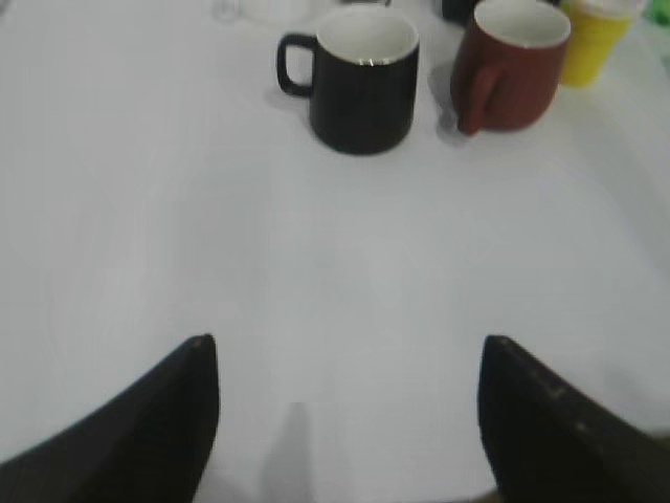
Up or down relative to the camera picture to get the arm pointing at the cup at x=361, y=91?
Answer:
Up
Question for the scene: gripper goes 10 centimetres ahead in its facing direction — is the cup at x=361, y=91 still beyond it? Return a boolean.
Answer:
True
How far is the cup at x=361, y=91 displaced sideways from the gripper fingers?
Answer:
1.6 centimetres to the right
